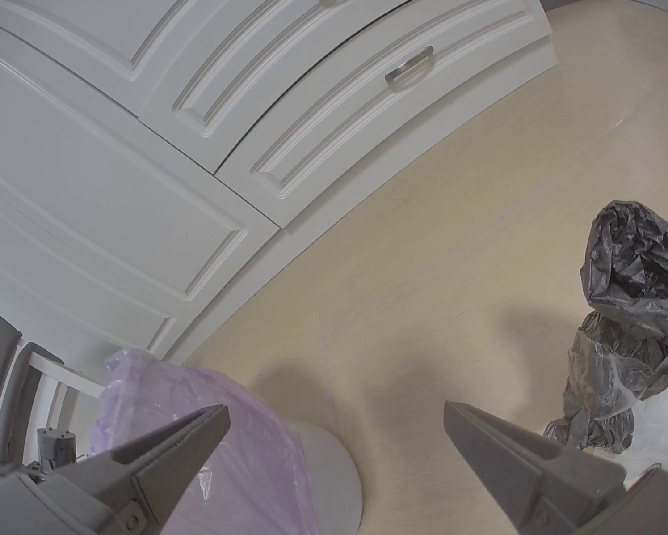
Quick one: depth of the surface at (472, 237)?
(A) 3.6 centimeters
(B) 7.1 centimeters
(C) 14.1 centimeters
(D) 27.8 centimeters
(D)
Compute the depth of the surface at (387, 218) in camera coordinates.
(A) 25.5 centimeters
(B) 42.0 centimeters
(B)
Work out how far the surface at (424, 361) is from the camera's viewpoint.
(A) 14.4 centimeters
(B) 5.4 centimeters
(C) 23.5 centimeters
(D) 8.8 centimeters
(C)
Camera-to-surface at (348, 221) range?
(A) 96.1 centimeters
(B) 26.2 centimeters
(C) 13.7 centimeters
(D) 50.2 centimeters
(D)
